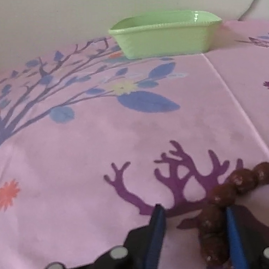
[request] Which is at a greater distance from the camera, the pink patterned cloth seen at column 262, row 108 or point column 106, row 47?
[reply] point column 106, row 47
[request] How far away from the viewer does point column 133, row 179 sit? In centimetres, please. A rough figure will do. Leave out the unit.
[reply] 15
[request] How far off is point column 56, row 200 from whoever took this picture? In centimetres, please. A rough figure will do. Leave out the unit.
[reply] 15
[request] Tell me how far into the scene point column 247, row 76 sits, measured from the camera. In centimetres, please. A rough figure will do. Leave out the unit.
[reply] 23
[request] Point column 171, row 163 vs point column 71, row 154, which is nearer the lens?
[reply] point column 171, row 163
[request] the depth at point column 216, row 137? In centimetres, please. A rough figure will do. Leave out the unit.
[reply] 16
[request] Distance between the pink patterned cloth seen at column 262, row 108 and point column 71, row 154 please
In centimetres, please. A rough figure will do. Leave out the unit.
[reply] 18
